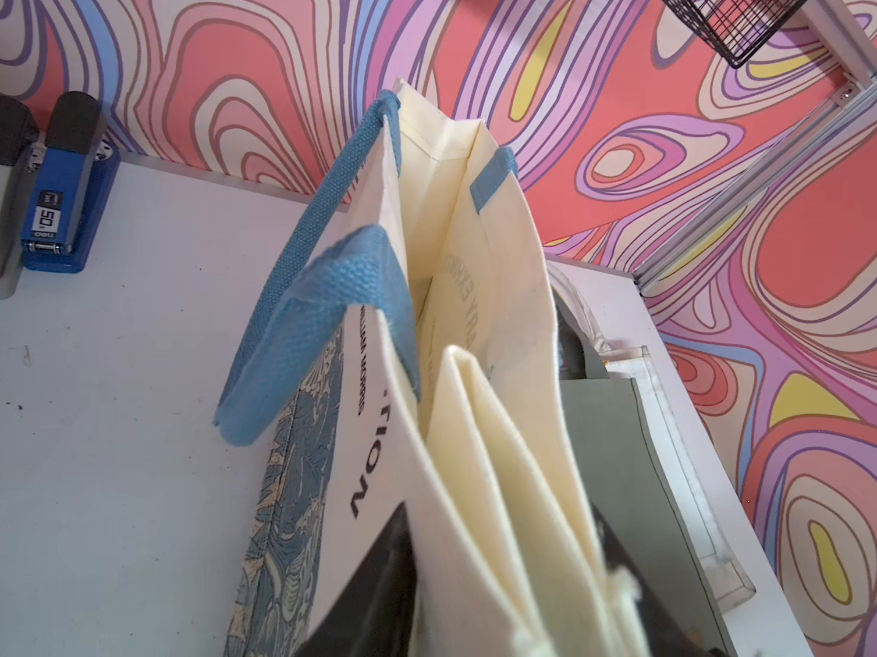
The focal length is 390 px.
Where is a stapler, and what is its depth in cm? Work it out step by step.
Pixel: (73, 183)
Edge pixels: (50, 271), (95, 99)
Apparent span = √((95 - 50)² + (271 - 99)²) = 178 px
True span ≈ 15.4 cm
Distance = focal length · true span / apparent span = 390 · 15.4 / 178 = 33.7 cm
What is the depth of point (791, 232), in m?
0.651
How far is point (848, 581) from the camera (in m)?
0.541
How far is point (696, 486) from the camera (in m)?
0.505
